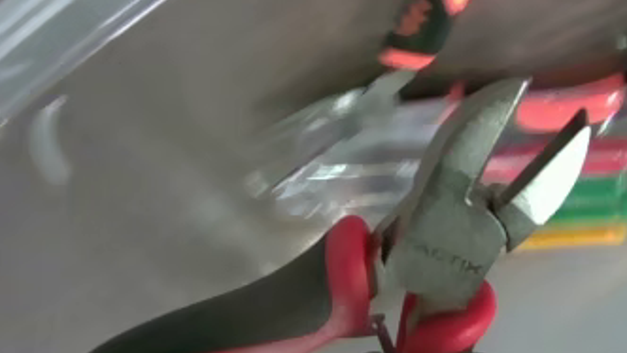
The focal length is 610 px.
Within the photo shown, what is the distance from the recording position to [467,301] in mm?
81

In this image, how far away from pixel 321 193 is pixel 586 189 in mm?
109

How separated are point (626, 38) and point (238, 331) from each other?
0.569ft

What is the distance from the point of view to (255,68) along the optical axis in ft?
0.781

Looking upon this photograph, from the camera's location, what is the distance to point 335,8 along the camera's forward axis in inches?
8.51

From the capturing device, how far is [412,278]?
8.0cm

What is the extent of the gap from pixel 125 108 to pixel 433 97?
4.96 inches

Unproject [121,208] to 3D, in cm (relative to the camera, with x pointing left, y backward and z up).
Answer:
(8.4, -29.5, -1.4)

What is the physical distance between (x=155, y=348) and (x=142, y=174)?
0.200m

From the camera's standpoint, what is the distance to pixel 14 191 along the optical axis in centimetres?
30.5

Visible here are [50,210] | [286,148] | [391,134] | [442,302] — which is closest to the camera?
[442,302]

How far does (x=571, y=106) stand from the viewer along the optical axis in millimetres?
197

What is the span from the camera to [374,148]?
0.241 meters

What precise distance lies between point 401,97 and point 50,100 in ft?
0.477

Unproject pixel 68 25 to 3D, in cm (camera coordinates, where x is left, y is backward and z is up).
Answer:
(9.1, -24.8, 5.7)

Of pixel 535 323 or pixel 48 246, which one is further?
pixel 48 246

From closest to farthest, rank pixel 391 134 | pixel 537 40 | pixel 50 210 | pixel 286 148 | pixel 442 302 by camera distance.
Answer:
pixel 442 302, pixel 537 40, pixel 391 134, pixel 286 148, pixel 50 210

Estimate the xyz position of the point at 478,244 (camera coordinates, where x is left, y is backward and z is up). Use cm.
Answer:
(-2.2, -7.8, -0.9)

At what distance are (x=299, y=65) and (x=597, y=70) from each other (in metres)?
0.109

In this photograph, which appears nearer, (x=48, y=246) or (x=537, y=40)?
(x=537, y=40)

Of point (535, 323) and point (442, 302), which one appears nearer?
point (442, 302)

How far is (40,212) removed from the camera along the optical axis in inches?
12.17

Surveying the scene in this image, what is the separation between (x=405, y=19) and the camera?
0.204 metres
